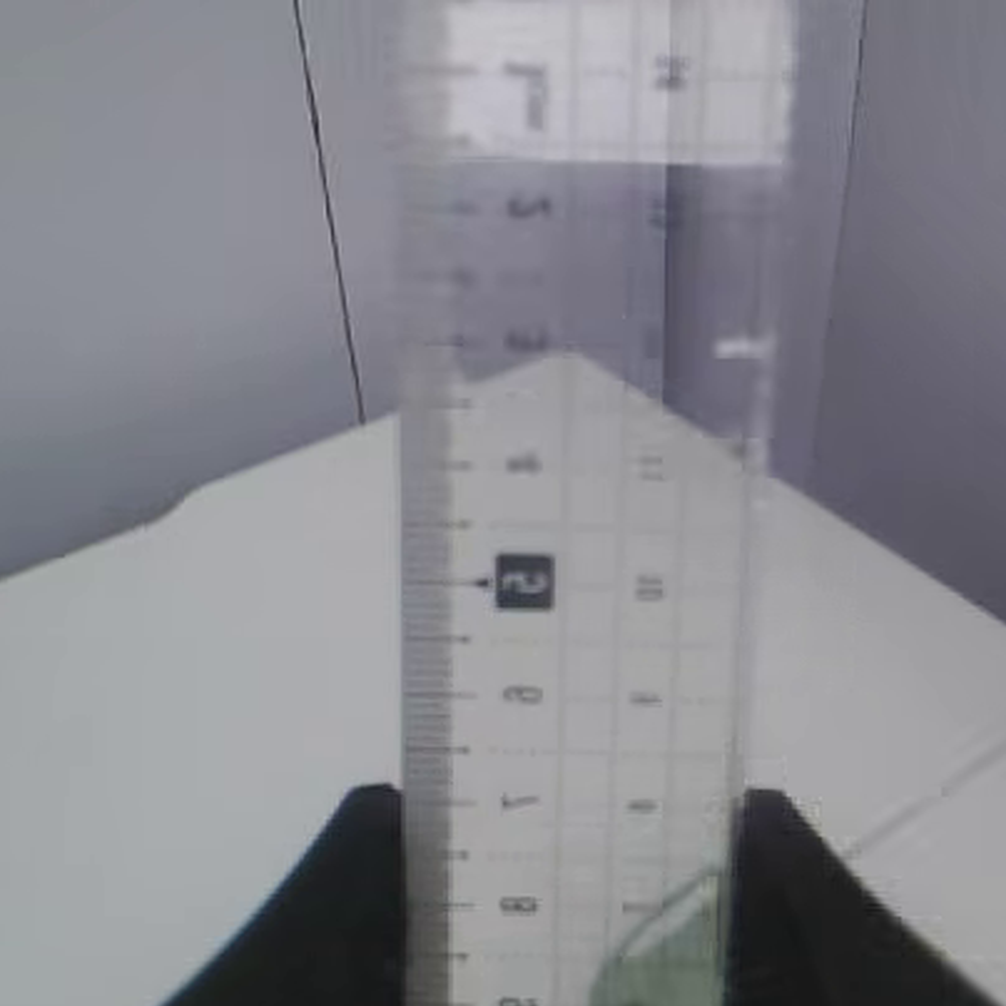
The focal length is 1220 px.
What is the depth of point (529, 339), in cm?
10.5
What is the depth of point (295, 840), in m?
0.734
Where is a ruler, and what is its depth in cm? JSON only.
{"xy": [578, 561], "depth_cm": 11.0}
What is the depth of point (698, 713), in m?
0.113
